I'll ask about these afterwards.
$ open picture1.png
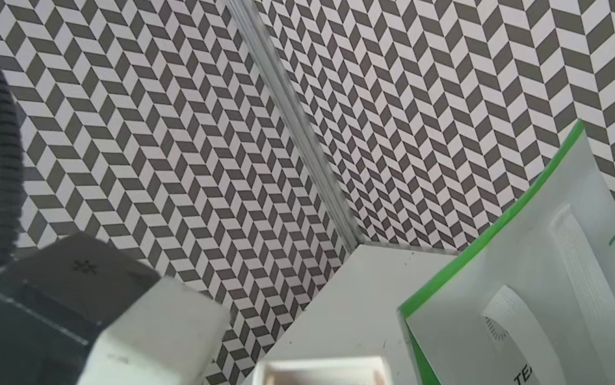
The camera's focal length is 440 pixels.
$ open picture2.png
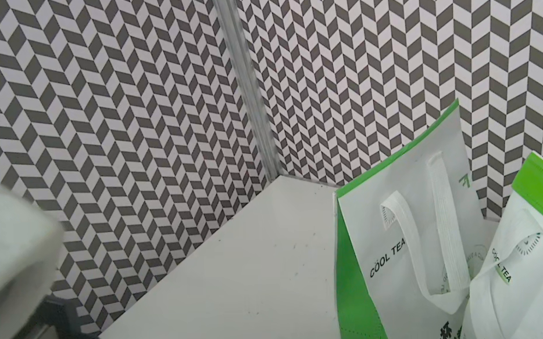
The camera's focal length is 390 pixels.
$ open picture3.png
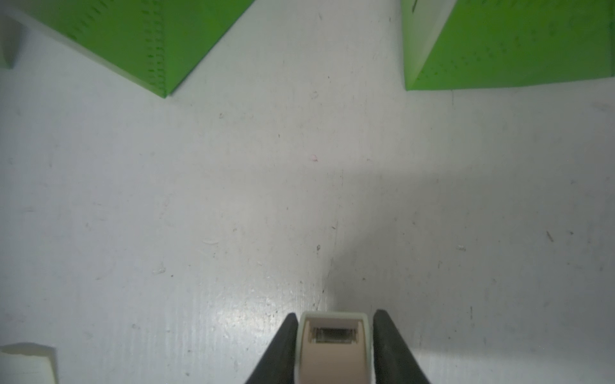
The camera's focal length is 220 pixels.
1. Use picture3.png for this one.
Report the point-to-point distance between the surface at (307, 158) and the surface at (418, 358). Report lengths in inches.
4.4
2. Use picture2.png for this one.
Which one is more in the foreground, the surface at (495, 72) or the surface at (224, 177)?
surface at (495, 72)
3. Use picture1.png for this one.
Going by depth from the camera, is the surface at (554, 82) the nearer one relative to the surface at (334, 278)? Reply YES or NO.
YES
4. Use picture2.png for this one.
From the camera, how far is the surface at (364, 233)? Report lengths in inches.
14.7
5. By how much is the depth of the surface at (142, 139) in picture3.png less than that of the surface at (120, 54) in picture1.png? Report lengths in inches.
18.0
